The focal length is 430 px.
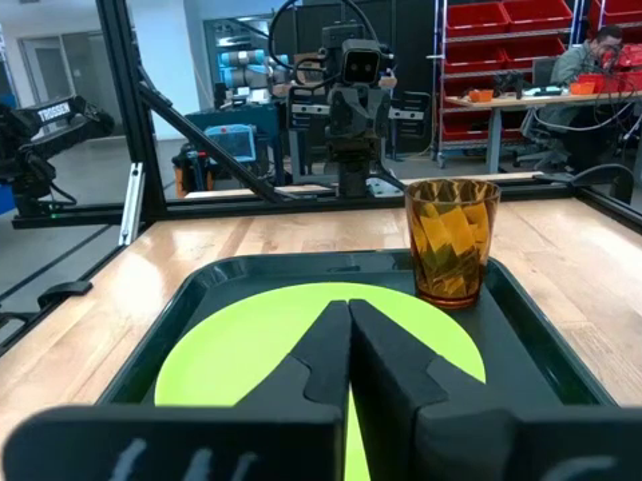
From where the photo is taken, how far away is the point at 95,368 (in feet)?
1.21

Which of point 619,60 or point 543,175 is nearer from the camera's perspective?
point 543,175

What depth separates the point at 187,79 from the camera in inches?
158.58

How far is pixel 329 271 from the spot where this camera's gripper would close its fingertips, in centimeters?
39.6

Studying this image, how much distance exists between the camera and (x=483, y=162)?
3741mm

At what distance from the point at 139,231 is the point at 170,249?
12.2cm

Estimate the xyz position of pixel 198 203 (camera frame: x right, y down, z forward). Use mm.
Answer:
(-225, -67, 778)

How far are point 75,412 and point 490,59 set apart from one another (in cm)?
404.8

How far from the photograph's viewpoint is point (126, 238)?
648 mm

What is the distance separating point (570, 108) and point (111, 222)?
316.1 centimetres

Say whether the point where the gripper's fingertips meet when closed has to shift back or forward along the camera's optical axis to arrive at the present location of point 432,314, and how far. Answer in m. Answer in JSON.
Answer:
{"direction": "forward", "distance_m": 0.252}

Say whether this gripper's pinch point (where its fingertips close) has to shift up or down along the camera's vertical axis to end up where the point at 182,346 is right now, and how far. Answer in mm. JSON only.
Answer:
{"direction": "down", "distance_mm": 66}

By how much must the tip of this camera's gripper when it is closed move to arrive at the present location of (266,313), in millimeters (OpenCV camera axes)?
(-56, 48, 285)

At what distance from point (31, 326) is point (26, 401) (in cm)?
13.0

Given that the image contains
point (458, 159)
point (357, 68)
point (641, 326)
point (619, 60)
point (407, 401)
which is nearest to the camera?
point (407, 401)

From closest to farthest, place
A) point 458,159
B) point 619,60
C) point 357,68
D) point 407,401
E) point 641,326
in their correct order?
point 407,401 → point 641,326 → point 357,68 → point 619,60 → point 458,159

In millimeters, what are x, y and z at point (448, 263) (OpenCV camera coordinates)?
(118, 22, 408)

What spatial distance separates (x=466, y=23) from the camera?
11.407 feet

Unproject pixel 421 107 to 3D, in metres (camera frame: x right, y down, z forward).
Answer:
(0.138, -0.183, 0.598)

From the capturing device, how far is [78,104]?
2.315 feet

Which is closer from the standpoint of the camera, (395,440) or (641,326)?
(395,440)

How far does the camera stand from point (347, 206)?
716 millimetres

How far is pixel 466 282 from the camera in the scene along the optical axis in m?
0.41

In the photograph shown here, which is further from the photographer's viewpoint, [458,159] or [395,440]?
[458,159]

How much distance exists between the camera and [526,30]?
11.234 ft

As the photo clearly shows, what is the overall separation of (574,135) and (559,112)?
20.5cm

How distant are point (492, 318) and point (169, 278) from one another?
1.212 feet
